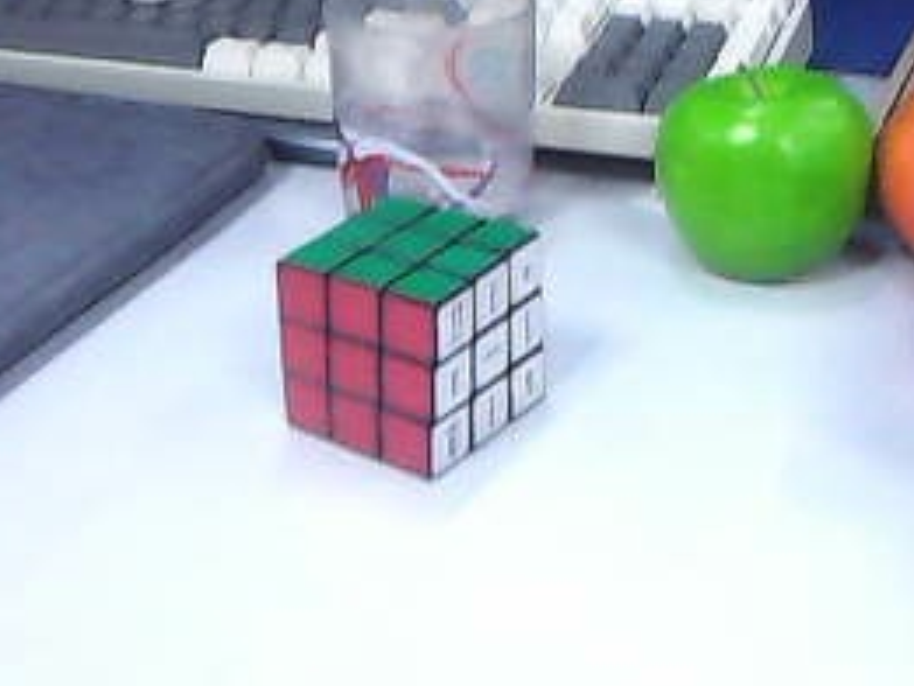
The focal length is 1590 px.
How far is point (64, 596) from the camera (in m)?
0.402
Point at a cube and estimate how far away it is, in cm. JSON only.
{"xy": [411, 309], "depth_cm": 43.7}
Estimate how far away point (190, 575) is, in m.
0.411
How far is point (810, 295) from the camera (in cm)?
56.3
